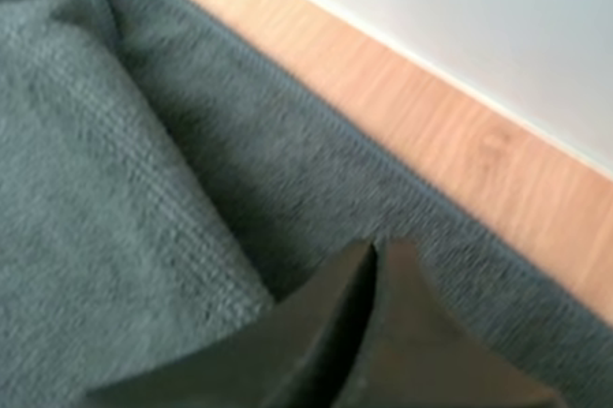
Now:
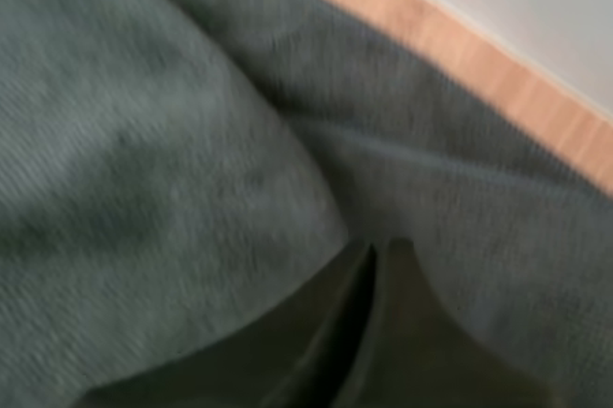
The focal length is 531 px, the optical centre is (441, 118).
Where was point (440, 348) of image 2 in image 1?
on the gripper
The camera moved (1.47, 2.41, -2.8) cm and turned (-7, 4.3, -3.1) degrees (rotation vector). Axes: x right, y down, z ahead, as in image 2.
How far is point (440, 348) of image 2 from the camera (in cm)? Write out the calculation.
Same point in image 1: it moves with the camera, so can't triangulate
Depth by eye ≈ 6.7 cm
